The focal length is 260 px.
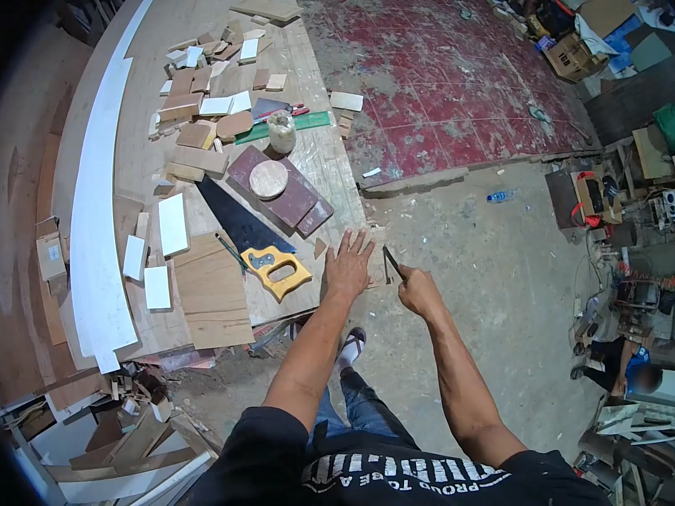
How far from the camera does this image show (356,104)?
1290mm

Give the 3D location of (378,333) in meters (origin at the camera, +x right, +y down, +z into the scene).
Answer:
(0.215, 0.429, 1.329)

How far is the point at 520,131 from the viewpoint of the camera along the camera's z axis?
1385mm

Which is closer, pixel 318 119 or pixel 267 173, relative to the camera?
pixel 267 173

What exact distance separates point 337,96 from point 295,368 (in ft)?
4.704

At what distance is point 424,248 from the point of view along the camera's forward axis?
1377 millimetres

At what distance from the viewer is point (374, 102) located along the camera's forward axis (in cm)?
129.3

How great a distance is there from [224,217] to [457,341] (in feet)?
1.872

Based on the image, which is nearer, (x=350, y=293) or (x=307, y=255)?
(x=350, y=293)

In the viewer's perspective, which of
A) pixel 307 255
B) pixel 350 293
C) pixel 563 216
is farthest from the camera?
pixel 563 216

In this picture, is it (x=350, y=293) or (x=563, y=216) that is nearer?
(x=350, y=293)

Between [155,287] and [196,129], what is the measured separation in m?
0.428

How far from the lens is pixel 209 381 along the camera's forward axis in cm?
122.7

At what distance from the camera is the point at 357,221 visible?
2.059 feet

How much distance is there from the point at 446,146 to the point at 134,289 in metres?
1.572

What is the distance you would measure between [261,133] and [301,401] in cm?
62.5

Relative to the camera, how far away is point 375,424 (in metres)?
0.576

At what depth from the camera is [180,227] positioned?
560 mm

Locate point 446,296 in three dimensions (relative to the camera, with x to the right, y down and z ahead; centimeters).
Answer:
(62.5, 25.0, 139.6)

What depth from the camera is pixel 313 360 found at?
1.081 feet

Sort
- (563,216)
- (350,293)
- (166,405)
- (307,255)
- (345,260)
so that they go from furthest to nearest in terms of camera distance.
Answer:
(563,216)
(166,405)
(307,255)
(345,260)
(350,293)

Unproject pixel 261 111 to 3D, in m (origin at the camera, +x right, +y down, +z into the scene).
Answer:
(-0.216, -0.385, 0.613)

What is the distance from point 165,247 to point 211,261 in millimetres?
135
